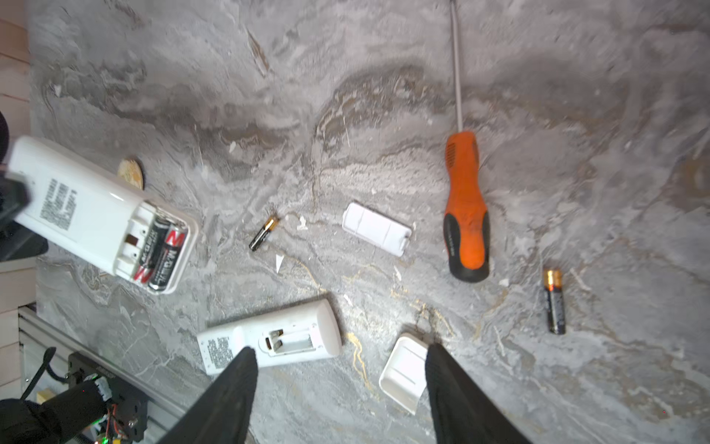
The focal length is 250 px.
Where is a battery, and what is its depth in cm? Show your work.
Location: (173, 242)
Endpoints: (155, 290), (179, 226)
Size in the image = √((179 - 155)² + (290 - 226)²) = 68 px
Physical size ≈ 4.6 cm
Distance from the camera = focal length · physical size / size in the image = 250 · 4.6 / 68 = 16.9 cm
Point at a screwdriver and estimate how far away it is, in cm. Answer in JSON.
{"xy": [467, 227], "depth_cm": 17.0}
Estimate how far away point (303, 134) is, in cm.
24.5
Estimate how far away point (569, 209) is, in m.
0.173
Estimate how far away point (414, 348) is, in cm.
21.5
